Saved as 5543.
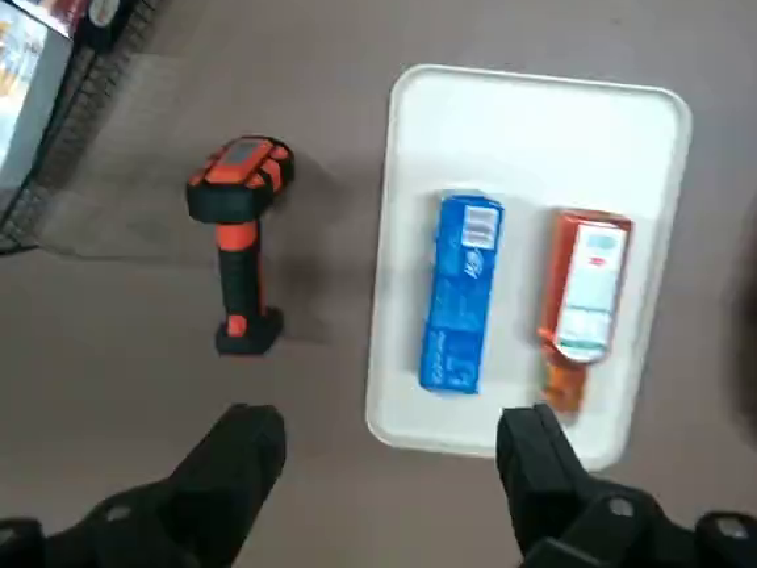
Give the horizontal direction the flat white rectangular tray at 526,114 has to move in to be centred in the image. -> left
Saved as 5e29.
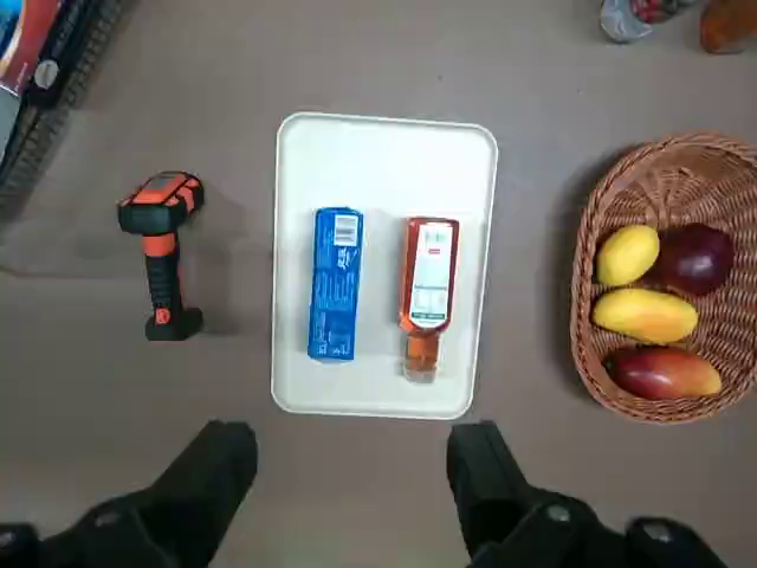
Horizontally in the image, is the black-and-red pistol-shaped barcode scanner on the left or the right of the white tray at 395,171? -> left
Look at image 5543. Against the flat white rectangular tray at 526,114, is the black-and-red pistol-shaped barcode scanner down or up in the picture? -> down
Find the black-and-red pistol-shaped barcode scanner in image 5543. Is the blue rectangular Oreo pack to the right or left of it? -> right
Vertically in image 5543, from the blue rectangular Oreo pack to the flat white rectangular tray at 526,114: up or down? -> up
